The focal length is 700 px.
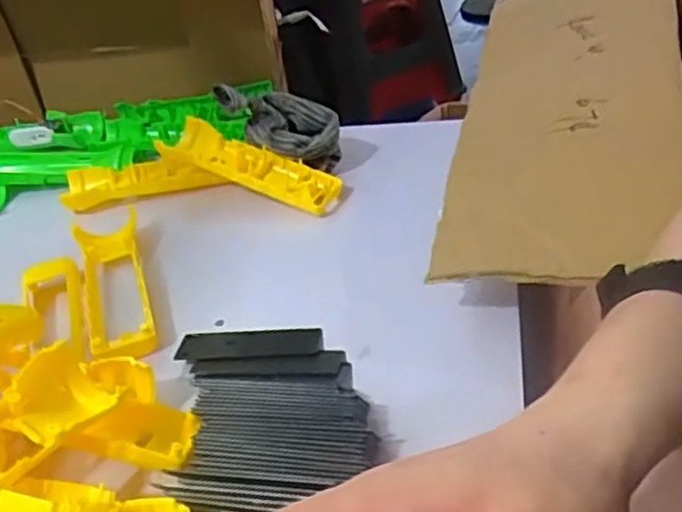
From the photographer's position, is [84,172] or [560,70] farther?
[84,172]

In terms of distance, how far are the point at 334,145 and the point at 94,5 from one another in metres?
0.313

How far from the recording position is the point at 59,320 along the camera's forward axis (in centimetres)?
54.5

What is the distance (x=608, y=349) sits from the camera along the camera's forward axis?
0.874 ft

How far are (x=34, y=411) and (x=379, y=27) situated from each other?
6.064 ft

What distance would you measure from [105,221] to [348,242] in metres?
0.228

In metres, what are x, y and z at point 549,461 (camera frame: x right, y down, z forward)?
(0.066, 0.064, 0.221)

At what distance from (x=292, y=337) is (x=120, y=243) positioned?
0.186m

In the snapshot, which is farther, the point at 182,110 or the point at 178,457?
the point at 182,110

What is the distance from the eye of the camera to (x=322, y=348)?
17.72 inches

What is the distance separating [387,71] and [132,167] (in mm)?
1413

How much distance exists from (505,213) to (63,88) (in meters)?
0.615

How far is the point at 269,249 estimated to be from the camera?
56.0 cm

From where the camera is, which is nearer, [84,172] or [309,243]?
[309,243]

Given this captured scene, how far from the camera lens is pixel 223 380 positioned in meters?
0.418

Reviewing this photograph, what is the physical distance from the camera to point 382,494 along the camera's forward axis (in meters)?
0.215

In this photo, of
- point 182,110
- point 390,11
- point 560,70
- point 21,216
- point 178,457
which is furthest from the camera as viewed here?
point 390,11

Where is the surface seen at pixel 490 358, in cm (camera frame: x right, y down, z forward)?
(9.1, 6.2, 43.0)

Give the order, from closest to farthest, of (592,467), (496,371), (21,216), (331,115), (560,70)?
(592,467) < (496,371) < (560,70) < (331,115) < (21,216)

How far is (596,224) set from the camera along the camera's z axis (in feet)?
1.329

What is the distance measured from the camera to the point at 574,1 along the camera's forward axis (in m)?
0.605

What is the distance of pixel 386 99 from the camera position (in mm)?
2025

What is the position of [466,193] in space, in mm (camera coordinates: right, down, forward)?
(82, -41, 461)
